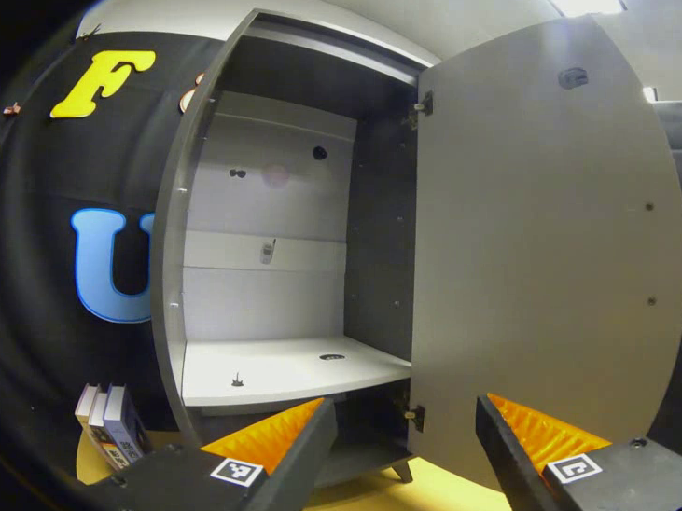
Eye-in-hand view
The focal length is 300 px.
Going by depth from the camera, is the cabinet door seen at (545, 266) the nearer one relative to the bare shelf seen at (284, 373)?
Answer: Yes
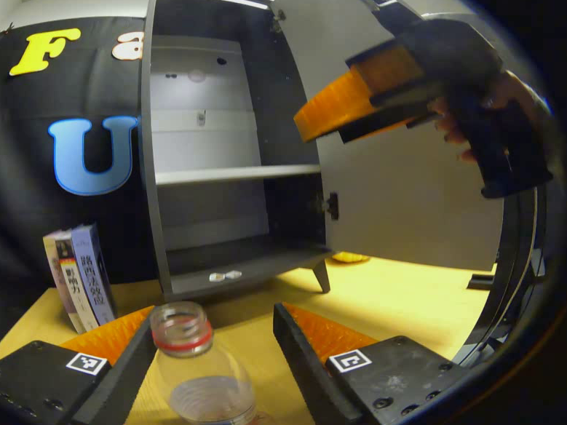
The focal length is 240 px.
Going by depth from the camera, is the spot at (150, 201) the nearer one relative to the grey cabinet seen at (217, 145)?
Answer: Yes
